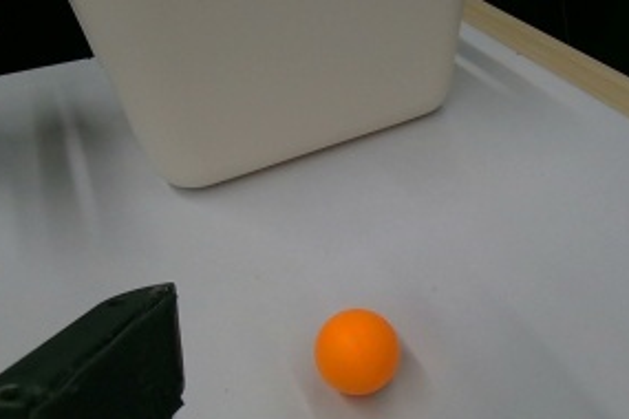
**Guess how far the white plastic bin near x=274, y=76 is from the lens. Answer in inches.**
11.7 in

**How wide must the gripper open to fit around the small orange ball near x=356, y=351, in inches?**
1.5 in

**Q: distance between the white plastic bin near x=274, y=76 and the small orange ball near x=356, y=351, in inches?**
7.3 in

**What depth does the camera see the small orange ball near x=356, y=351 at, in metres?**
0.211 m

